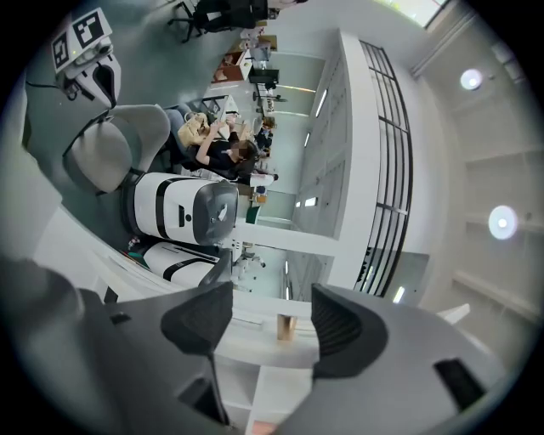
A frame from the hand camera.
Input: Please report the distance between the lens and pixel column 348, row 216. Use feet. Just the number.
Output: 5.0
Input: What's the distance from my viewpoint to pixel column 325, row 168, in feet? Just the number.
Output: 9.2
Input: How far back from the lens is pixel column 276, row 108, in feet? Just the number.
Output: 17.4
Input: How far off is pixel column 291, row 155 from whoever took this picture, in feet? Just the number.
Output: 19.3
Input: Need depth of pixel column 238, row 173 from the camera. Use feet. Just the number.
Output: 4.6
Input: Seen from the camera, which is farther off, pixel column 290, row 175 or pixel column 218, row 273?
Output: pixel column 290, row 175
